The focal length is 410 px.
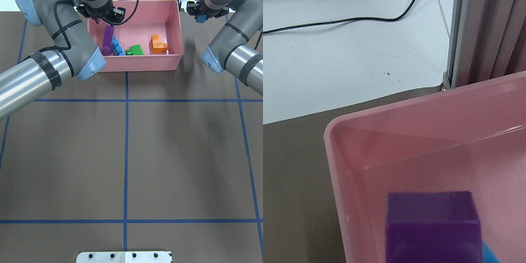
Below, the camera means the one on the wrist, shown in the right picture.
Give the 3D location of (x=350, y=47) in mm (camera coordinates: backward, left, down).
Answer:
(-551, 59, -113)

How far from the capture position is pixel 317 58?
0.549 meters

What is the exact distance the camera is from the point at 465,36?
275mm

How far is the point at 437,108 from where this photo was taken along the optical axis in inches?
11.76

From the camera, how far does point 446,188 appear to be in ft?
1.181

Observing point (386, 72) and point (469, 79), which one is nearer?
point (469, 79)

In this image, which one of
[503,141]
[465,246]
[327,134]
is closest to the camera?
[465,246]

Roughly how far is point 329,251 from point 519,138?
0.197m

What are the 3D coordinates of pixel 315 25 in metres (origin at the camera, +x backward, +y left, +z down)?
(-0.568, 0.109, -0.147)

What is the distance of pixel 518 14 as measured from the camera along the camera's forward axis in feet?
0.866

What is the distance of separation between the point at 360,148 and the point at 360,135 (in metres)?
0.023

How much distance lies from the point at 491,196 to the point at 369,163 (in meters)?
0.111

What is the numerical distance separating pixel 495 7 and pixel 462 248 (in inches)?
7.26

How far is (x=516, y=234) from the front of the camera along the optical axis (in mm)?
341

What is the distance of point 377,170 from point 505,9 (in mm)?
182

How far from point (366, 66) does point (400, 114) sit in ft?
0.850

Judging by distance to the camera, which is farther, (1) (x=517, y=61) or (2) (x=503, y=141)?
(2) (x=503, y=141)

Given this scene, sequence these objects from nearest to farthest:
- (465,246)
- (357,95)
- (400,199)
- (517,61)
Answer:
(465,246) < (400,199) < (517,61) < (357,95)

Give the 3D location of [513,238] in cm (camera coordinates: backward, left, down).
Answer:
(-34.0, -10.0, 9.1)

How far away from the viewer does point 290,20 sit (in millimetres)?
575

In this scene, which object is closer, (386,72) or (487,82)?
(487,82)

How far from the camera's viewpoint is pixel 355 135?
11.94 inches

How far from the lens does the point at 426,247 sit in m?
0.111
